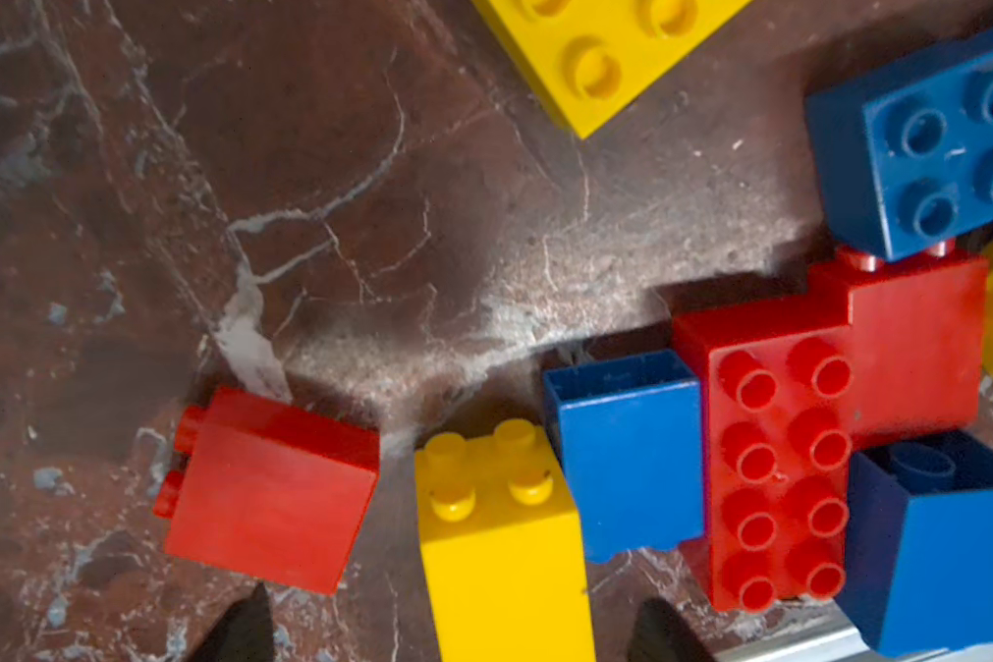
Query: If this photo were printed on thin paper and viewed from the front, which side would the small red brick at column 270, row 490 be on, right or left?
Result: Left.
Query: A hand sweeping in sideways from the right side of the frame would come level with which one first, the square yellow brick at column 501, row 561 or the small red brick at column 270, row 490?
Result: The square yellow brick.
